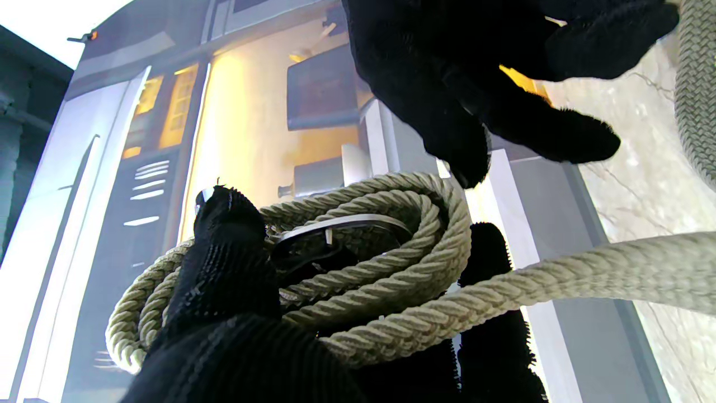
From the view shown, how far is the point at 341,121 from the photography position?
54.5 centimetres

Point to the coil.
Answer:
(358, 247)

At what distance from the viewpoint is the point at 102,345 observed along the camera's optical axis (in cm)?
50.3

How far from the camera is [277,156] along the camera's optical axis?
1.816 ft

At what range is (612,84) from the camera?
30.2 cm

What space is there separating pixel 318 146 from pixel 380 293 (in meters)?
0.471

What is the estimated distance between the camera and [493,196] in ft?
1.429

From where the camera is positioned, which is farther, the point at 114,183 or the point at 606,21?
the point at 114,183

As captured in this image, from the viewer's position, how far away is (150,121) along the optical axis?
698 mm

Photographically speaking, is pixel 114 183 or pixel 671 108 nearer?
pixel 671 108

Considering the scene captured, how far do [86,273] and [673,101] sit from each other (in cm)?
84.6

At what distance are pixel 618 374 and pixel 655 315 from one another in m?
0.078

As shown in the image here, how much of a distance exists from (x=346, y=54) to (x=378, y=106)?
0.497ft

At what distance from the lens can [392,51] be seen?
117 millimetres

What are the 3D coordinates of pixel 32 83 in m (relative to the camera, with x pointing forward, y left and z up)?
(1.749, 1.854, 0.750)

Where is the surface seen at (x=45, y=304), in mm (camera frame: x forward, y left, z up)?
(571, 579, -176)

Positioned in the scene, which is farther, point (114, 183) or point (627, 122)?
point (114, 183)

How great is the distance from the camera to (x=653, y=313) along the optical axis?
319 millimetres
